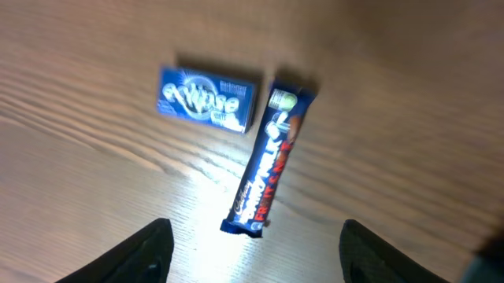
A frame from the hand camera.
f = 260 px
The true width of the blue Oreo pack at (210,99) is 3.8 centimetres.
The distance from the camera to the blue packet at (291,98) comes out to 19.1 centimetres.
In the real world, the longest dimension of the blue Oreo pack at (210,99) is about 7.6 centimetres.
